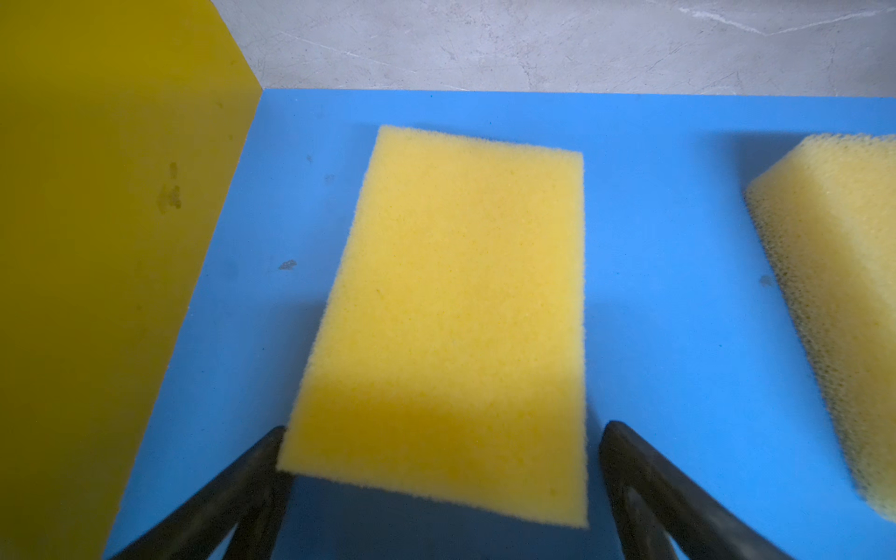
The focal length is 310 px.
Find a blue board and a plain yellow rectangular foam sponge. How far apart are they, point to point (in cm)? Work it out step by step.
Blue board: at (698, 368), depth ≈ 10.7 cm
Plain yellow rectangular foam sponge: at (440, 409), depth ≈ 7.5 cm
Offset across the image ≈ 8.7 cm
Depth offset = 10.7 − 7.5 = 3.2 cm
Total distance = √(offset across the image² + depth offset²) = √(8.7² + 3.2²) = 9.3 cm
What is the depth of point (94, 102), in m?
0.085
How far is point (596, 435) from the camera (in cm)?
9.9
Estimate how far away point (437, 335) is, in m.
0.081
